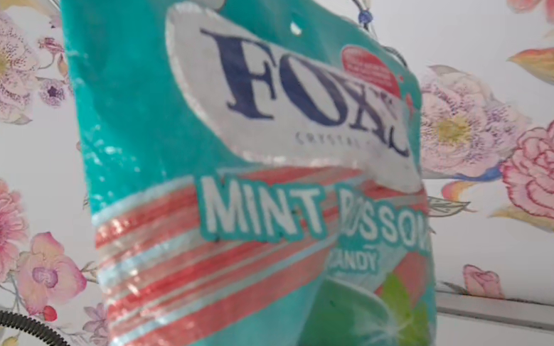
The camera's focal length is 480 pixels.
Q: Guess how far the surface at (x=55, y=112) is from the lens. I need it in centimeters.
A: The z-distance from the camera to the surface at (x=55, y=112) is 64.0 centimeters.
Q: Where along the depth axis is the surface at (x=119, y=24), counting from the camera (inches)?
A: The camera sees the surface at (x=119, y=24) at a depth of 3.2 inches.
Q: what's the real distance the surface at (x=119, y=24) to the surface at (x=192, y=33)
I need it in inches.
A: The distance separating the surface at (x=119, y=24) and the surface at (x=192, y=33) is roughly 0.6 inches.
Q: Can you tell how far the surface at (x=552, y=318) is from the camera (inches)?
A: The surface at (x=552, y=318) sits 21.9 inches from the camera.
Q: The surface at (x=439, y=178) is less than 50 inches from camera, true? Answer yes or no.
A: yes
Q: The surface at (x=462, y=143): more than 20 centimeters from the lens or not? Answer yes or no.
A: yes
